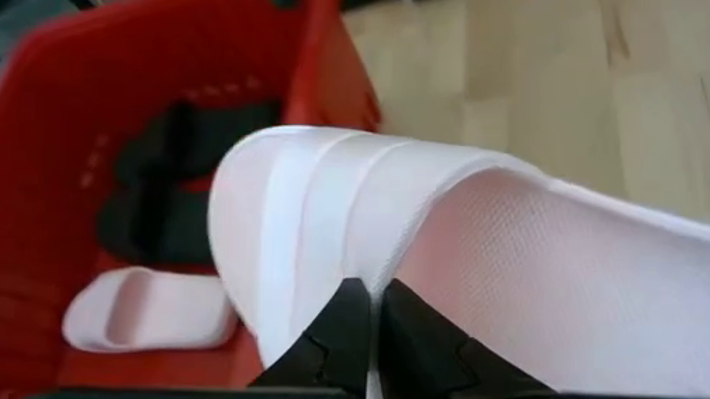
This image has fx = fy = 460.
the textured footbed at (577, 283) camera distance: 14.3 centimetres
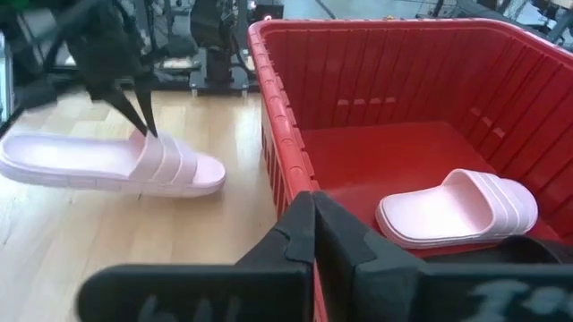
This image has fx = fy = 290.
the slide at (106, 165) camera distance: 35.1 centimetres
